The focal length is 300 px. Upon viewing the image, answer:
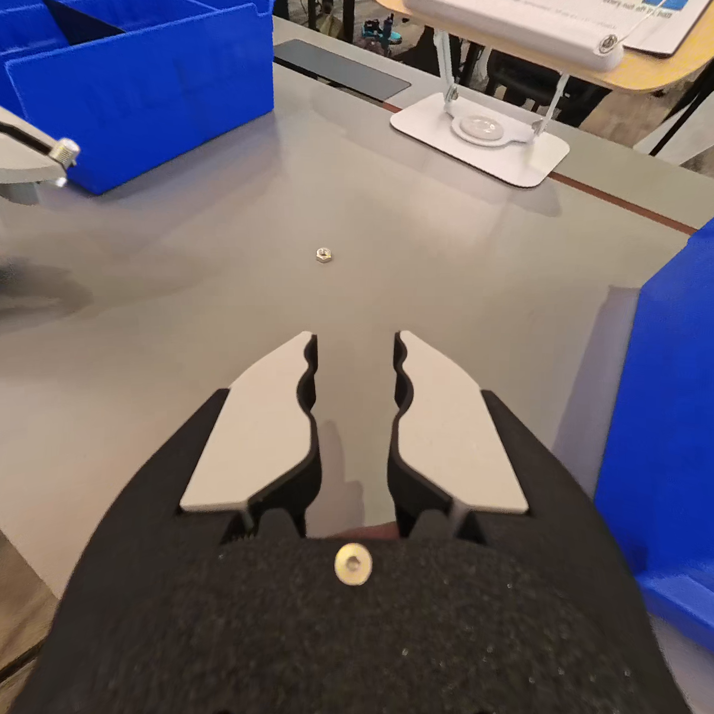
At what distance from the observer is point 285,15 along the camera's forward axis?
2.133m

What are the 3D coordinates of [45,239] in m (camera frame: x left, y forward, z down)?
(0.272, 0.262, -0.103)

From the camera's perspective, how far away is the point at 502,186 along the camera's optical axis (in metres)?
0.369

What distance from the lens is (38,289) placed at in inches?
9.28

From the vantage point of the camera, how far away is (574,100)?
132.7 centimetres

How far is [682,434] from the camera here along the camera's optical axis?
149mm

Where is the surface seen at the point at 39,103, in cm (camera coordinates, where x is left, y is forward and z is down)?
(23.9, 22.5, -19.1)

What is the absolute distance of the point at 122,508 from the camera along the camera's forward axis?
6.1cm

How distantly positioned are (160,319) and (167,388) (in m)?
0.061

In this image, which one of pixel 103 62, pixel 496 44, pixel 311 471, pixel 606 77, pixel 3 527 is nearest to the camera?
pixel 311 471

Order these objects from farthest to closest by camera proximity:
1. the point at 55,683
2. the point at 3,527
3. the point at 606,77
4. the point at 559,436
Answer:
1. the point at 606,77
2. the point at 559,436
3. the point at 3,527
4. the point at 55,683

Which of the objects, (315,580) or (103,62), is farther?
(103,62)

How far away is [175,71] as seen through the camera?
0.288 metres

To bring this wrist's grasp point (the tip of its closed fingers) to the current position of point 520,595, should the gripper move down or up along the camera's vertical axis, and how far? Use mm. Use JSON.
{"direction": "down", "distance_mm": 46}

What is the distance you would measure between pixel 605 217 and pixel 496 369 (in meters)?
0.280

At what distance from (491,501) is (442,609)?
0.025 m

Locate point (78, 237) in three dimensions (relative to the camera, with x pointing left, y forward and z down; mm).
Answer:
(248, 267, -107)

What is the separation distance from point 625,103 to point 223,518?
391.4 centimetres

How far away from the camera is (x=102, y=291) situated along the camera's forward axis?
24.0 cm

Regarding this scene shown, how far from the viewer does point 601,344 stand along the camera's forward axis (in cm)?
25.7

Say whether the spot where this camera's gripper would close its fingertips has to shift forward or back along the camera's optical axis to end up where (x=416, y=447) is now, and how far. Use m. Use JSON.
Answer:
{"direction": "back", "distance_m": 0.069}

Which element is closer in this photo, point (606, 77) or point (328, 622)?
point (328, 622)

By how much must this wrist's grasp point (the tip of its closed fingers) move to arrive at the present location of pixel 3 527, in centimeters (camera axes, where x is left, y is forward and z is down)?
(18.7, 1.5, 10.0)

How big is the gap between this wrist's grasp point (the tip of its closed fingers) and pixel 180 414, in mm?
136

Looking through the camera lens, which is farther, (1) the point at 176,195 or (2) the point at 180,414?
(1) the point at 176,195

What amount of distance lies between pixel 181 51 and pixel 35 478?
0.375 m
